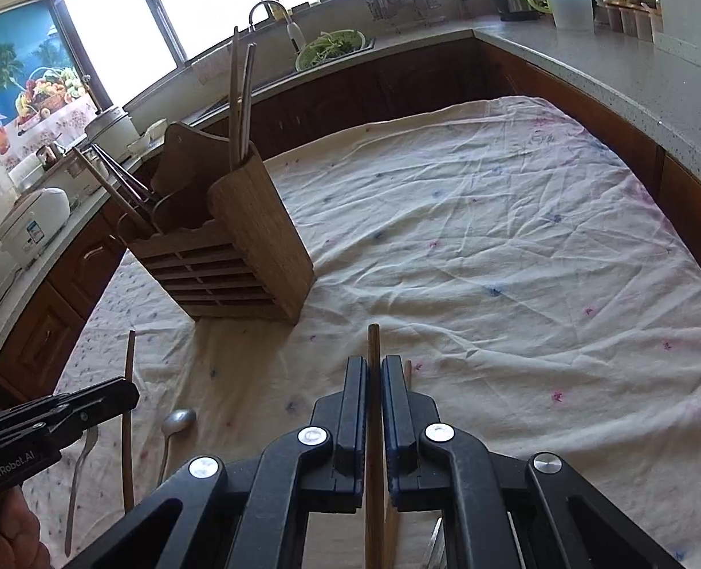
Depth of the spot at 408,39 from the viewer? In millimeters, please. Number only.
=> 986
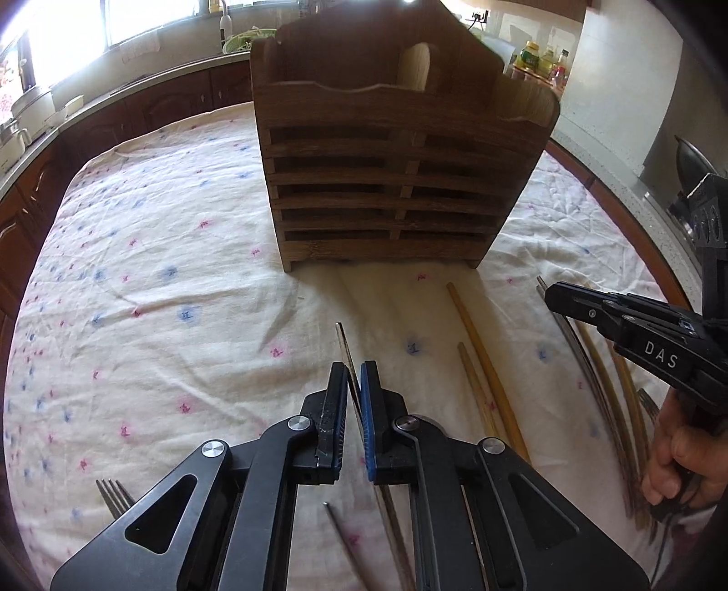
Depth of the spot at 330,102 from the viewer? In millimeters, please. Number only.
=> 93
